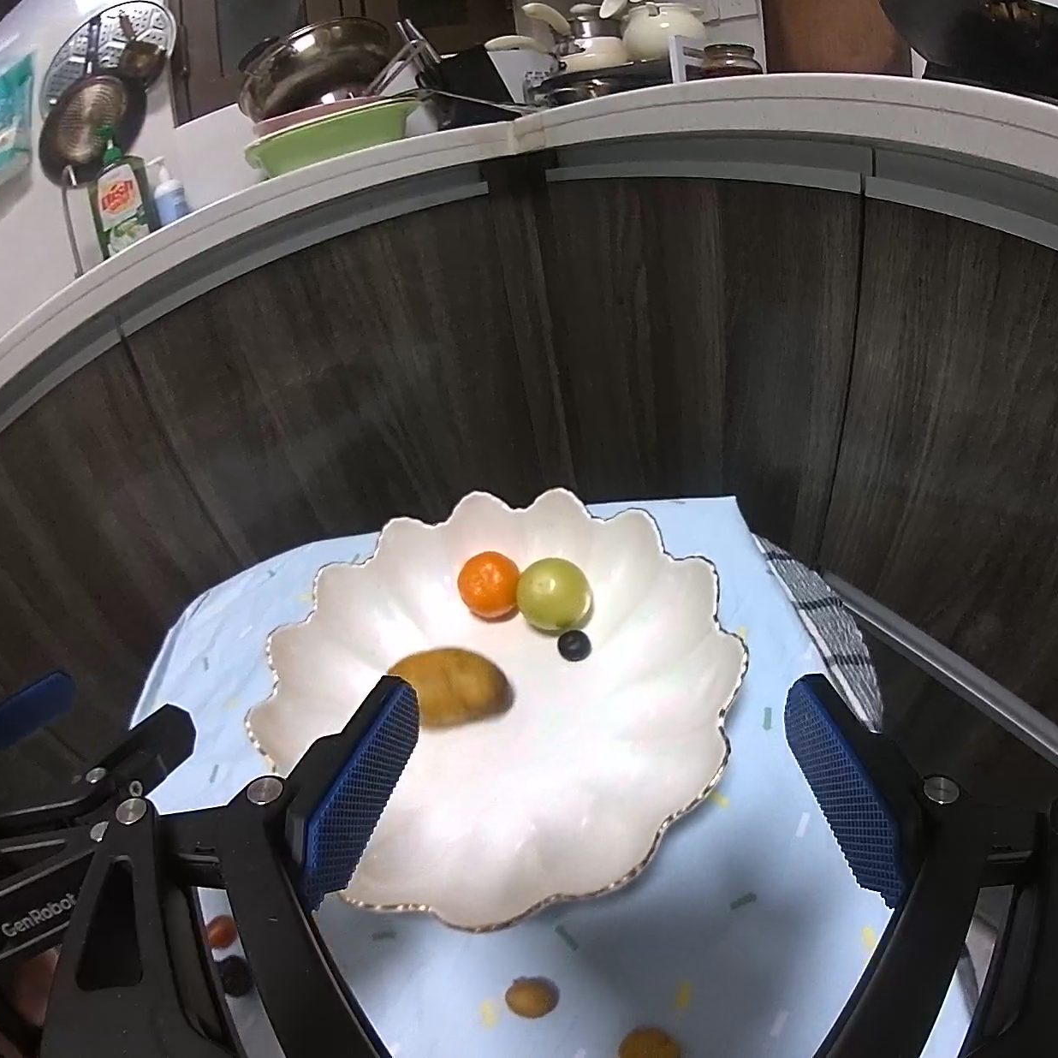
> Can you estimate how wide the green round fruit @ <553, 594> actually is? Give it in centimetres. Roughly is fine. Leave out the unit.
5
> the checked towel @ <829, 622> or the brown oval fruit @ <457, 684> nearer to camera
brown oval fruit
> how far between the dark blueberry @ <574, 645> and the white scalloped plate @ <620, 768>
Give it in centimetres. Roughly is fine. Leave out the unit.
9
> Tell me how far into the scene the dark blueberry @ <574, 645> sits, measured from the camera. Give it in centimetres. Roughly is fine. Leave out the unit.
33
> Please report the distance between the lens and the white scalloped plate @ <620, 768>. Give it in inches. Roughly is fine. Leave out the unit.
11
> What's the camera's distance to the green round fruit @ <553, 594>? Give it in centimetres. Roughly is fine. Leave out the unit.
33
